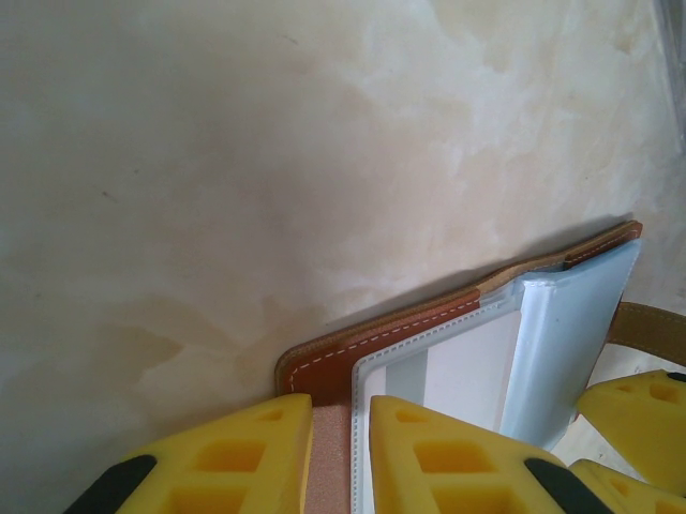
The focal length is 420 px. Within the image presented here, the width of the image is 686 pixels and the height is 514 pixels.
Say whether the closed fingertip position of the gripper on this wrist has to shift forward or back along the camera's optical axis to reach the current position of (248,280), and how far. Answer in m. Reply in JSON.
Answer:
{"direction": "back", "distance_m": 0.018}

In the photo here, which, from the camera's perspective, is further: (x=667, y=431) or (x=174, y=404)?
(x=667, y=431)

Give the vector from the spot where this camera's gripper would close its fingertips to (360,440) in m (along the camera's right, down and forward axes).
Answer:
(0.005, 0.010, 0.009)

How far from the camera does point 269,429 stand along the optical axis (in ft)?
0.24

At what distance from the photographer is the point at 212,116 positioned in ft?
0.20

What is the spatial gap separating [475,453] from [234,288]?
1.94 inches

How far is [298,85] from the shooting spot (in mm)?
68

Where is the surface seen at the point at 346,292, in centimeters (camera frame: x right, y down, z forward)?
(0.2, 0.7, 9.1)

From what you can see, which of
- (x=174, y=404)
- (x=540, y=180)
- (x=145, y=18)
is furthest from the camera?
(x=540, y=180)

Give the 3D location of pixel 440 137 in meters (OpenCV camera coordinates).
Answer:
(0.022, -0.026, 0.090)

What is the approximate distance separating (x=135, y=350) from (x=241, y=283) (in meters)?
0.02

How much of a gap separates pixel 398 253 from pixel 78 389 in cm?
6.6

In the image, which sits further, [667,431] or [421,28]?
[667,431]

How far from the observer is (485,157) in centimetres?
10.1

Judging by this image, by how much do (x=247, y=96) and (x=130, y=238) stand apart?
0.03 meters

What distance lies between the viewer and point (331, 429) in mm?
96

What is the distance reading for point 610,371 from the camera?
8.90 inches

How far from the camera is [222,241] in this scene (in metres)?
0.07

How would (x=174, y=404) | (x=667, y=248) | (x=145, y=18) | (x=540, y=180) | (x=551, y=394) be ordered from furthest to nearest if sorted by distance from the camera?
(x=667, y=248)
(x=551, y=394)
(x=540, y=180)
(x=174, y=404)
(x=145, y=18)

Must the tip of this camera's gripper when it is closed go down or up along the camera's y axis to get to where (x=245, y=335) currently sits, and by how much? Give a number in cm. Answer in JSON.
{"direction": "up", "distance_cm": 2.0}

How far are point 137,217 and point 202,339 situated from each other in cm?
2.5

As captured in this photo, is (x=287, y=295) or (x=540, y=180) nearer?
(x=287, y=295)

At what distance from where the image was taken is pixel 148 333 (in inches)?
2.70

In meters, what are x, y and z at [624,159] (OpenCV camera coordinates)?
(0.100, -0.035, 0.145)

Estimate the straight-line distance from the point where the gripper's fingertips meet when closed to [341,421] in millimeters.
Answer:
4

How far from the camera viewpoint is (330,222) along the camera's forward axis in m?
0.08

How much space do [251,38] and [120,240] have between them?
0.115ft
